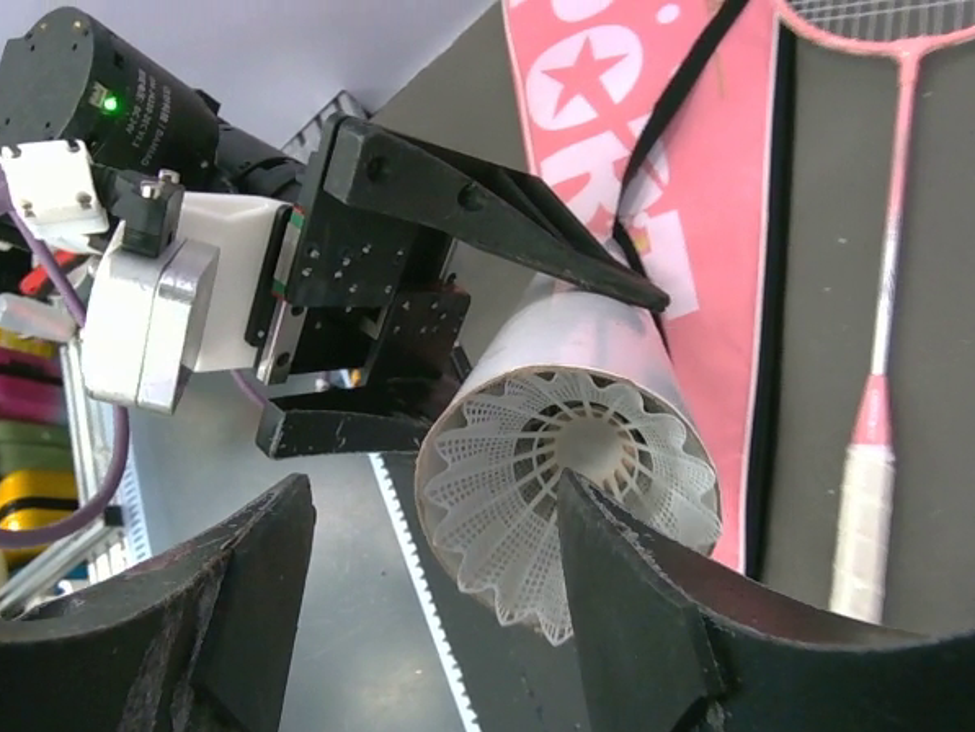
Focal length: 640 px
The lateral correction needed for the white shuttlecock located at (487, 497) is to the right.
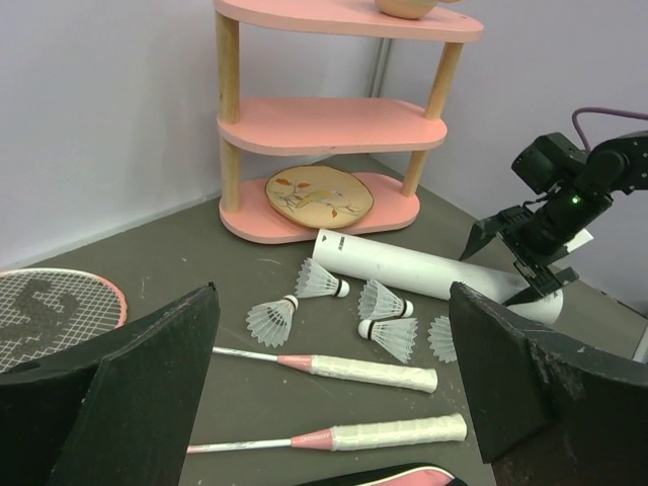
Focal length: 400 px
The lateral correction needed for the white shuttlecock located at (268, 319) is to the left.
